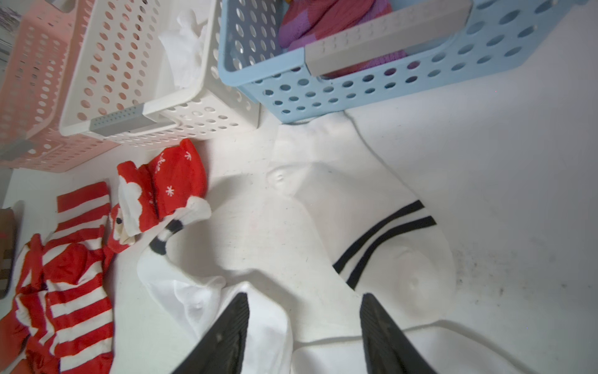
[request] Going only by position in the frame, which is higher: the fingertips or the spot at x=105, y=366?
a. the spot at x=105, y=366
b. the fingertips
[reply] b
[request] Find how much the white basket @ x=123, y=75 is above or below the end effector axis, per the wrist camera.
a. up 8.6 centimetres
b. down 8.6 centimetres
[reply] a
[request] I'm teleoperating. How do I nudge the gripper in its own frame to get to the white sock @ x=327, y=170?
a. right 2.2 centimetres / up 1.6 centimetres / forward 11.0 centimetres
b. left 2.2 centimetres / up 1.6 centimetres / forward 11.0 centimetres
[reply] a
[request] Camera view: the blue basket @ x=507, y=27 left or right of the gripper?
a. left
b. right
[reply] b
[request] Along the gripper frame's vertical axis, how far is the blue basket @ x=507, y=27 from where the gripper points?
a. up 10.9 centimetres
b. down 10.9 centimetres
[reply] a
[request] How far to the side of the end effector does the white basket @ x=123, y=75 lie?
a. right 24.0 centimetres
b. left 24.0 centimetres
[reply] b
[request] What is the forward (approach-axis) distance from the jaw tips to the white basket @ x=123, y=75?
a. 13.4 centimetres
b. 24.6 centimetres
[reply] b
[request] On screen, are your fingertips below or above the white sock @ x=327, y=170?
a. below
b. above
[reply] a
